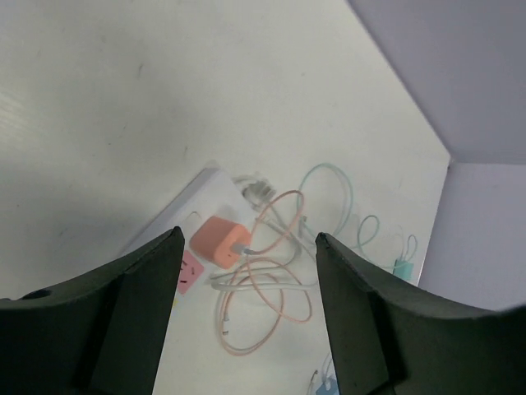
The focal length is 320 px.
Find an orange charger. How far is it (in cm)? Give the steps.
Location: (216, 238)
Edge pixels: (202, 226), (240, 255)
Size in pixels = sqrt((240 - 202)**2 + (255 - 226)**2) = 48 px
Physical size ~ 4.9 cm
Depth = focal length * physical size / size in pixels = 320 * 4.9 / 48 = 32.7 cm
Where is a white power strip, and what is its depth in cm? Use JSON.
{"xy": [210, 195], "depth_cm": 32.9}
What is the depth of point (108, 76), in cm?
27.8
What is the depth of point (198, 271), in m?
0.33
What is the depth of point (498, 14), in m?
0.43
